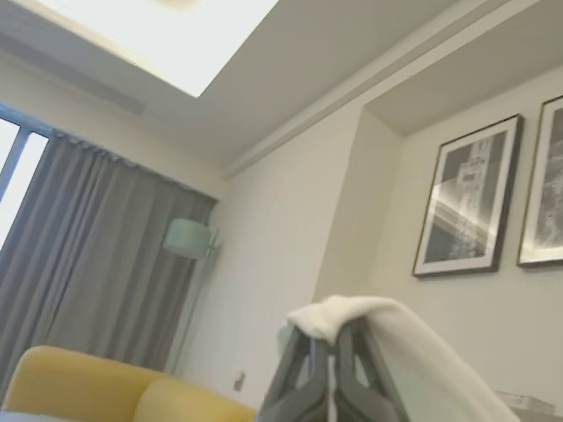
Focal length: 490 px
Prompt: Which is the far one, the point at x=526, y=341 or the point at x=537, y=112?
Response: point at x=537, y=112

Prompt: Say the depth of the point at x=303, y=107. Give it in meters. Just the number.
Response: 2.97

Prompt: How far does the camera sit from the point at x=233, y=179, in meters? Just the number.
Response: 3.88

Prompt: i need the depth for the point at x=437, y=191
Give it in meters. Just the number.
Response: 2.07

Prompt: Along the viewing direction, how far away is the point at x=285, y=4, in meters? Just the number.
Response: 2.34

